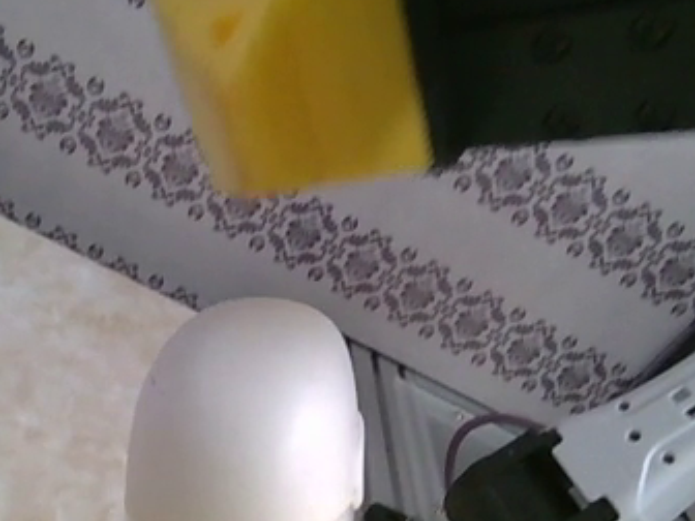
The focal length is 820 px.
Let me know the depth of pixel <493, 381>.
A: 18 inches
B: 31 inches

B

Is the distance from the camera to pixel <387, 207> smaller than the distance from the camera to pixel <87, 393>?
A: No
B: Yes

A

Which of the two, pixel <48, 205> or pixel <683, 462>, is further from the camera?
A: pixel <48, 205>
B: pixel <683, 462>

A

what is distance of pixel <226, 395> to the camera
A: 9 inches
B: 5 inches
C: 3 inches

C

